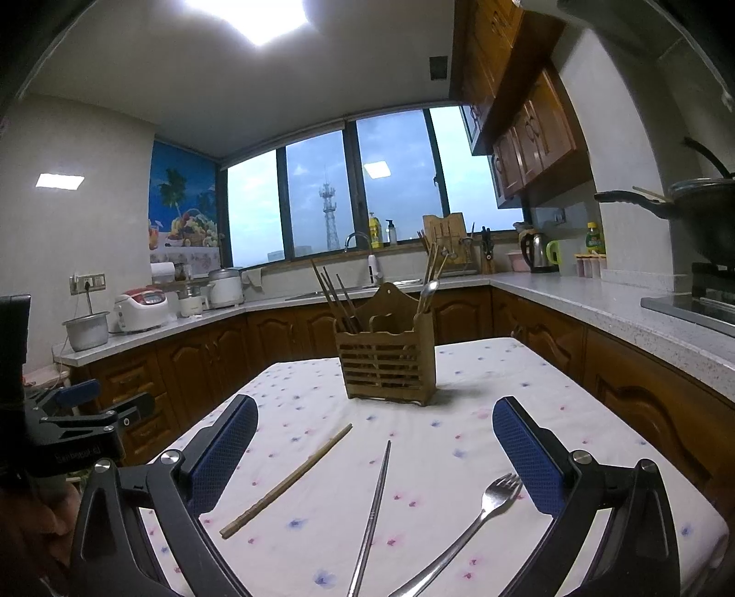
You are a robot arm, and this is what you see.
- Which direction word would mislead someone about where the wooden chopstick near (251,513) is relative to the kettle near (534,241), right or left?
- right
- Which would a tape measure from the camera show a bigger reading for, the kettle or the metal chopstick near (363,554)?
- the kettle
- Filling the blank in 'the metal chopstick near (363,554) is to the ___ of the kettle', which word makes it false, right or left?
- right
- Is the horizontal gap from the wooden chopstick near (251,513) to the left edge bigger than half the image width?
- no
